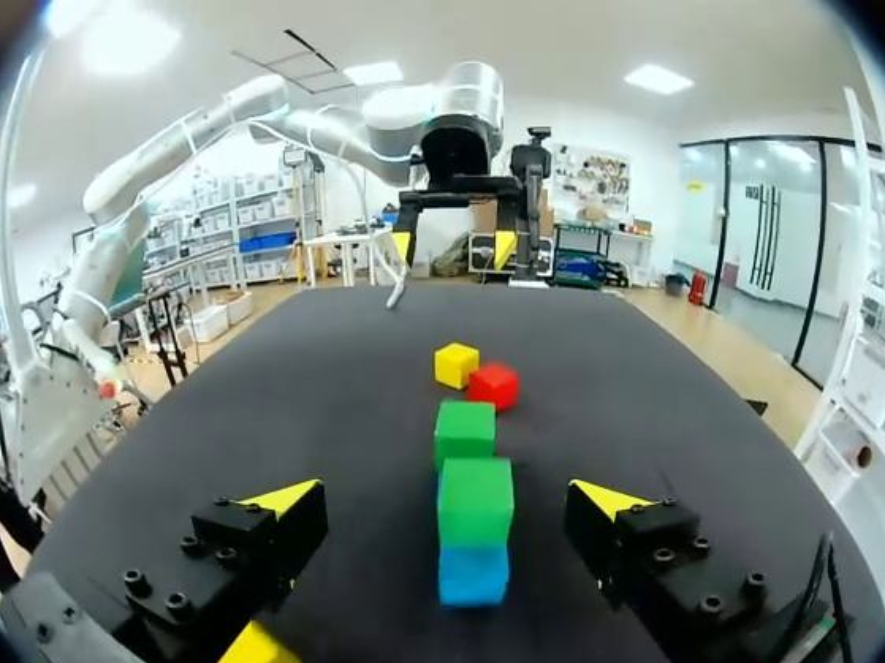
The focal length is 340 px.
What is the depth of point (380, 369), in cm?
34.5
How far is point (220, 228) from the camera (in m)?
3.852
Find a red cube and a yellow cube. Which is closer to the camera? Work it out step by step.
Red cube: pixel (491, 383), depth ≈ 26.8 cm
Yellow cube: pixel (456, 359), depth ≈ 30.5 cm
Depths: 26.8 < 30.5
Closer to the camera: red cube
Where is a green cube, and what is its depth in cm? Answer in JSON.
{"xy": [477, 491], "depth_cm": 12.6}
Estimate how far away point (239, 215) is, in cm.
382.5
